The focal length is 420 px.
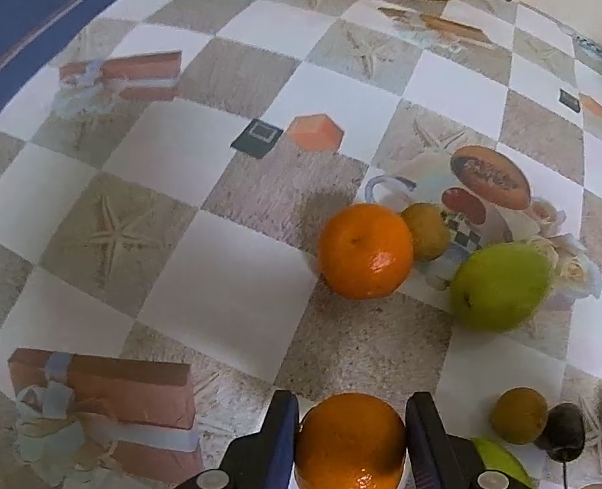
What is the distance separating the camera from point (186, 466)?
0.145m

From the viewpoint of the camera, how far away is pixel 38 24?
27.8cm

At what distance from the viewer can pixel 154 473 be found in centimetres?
14.2

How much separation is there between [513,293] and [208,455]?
14.1cm

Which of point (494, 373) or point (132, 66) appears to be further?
point (132, 66)

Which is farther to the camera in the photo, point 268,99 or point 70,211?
point 268,99

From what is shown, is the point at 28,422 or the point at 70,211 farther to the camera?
the point at 70,211

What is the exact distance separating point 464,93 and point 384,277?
16.6 centimetres

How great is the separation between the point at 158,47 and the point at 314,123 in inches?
5.15

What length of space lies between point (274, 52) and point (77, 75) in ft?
0.448

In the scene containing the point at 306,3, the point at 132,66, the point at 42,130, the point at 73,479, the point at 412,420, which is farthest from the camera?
the point at 306,3

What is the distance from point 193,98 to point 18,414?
0.193 metres

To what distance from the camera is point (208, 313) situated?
17.6cm

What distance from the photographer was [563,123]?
25.4 cm

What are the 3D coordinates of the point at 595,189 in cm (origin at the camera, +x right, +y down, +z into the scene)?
(19.5, -4.3, 22.8)

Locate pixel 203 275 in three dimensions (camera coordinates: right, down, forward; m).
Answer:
(-0.044, 0.013, 0.184)

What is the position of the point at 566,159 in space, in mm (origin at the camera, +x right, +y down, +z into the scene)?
(176, -63, 237)

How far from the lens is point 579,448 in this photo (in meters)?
0.137

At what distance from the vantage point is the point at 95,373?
0.523 feet

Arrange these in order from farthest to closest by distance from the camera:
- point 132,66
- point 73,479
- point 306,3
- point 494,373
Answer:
point 306,3 → point 132,66 → point 494,373 → point 73,479

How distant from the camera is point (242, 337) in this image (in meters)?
0.172

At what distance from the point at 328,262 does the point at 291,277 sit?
0.086ft

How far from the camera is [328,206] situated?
0.672 ft
